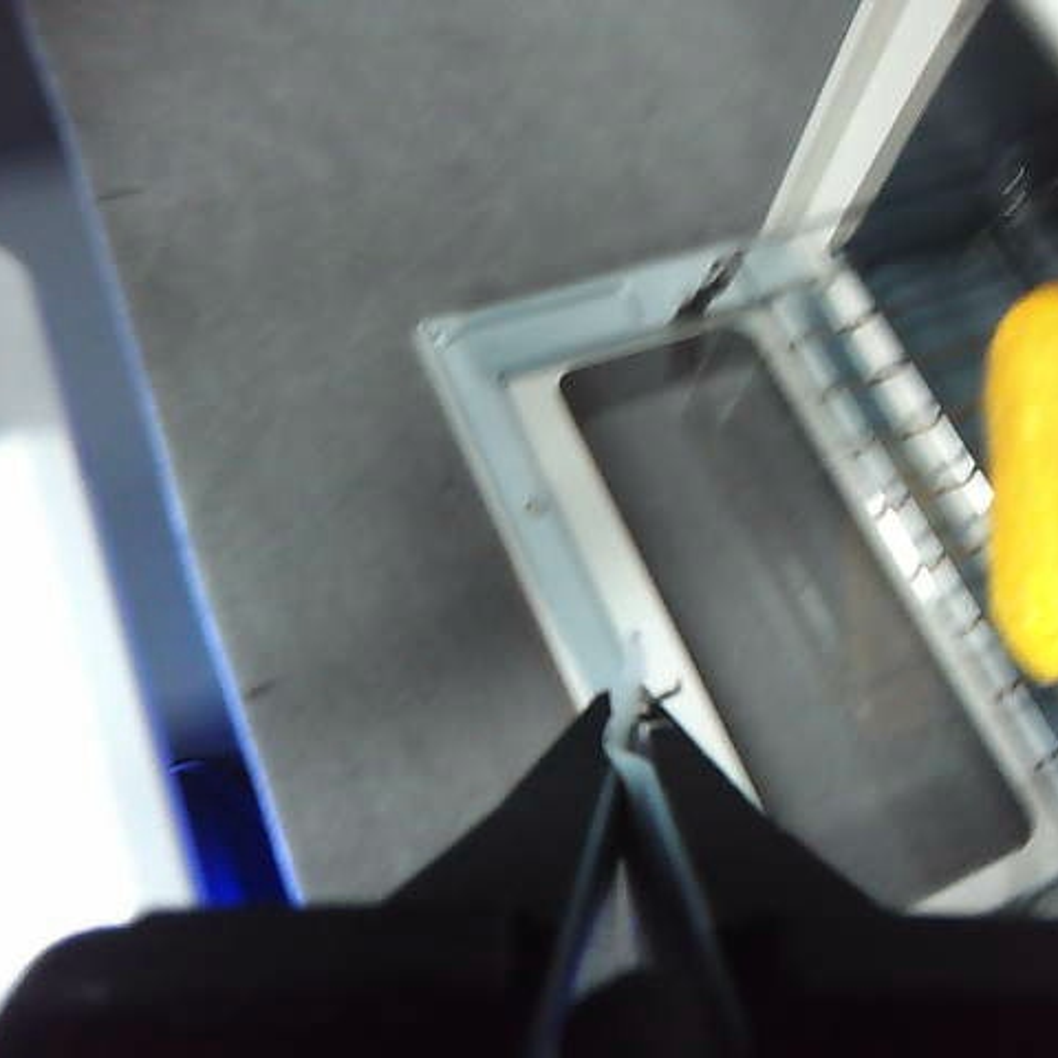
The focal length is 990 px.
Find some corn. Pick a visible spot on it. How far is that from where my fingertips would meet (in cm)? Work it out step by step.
Where the fingertips would meet: pixel (627, 717), depth ≈ 13.4 cm
Corn: pixel (1056, 474), depth ≈ 30.3 cm
Ahead = object depth - fingertip depth = 30.3 - 13.4 = 16.9 cm
Right of the fingertips ≈ 13.0 cm
Down from the fingertips ≈ -4.1 cm
Distance = √(ahead² + right² + down²) = √(16.9² + 13.0² + (-4.1)²) = 21.7 cm
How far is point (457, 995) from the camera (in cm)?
5.3
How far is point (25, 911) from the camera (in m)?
0.309
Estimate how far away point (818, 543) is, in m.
0.405
